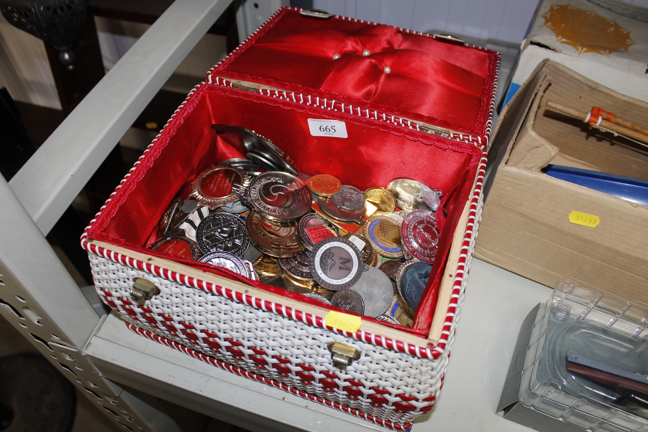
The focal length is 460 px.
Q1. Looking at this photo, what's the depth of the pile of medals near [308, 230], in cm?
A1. Somewhere near 41.0 centimeters.

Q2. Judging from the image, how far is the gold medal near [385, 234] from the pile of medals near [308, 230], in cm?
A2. Looks like 7.3 centimeters.

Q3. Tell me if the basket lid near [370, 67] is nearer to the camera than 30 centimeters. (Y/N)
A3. N

